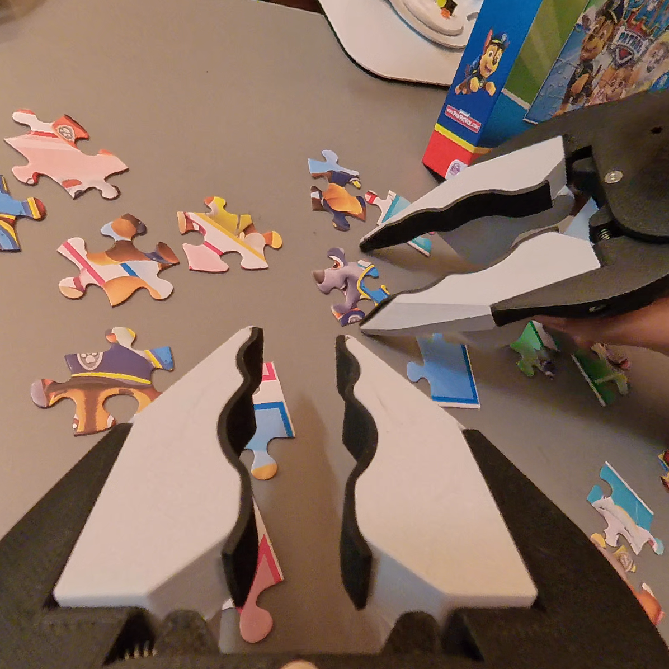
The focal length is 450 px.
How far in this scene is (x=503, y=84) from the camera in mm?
273

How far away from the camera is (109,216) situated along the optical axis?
204mm

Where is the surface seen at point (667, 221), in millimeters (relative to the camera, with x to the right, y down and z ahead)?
(115, -36, 171)

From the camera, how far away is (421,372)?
0.236 meters

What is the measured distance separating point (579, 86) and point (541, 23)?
5.9 cm

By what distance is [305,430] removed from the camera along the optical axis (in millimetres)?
192

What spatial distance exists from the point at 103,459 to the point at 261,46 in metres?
0.311

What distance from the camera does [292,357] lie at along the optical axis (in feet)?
0.682

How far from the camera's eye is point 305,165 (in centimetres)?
27.6

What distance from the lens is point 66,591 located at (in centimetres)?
5.7

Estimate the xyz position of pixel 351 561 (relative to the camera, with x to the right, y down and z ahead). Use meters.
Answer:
(0.005, 0.085, 0.158)

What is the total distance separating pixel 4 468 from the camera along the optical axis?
139 mm

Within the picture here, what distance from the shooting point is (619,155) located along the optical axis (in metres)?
0.193

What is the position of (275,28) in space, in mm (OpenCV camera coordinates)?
(-43, -203, 331)
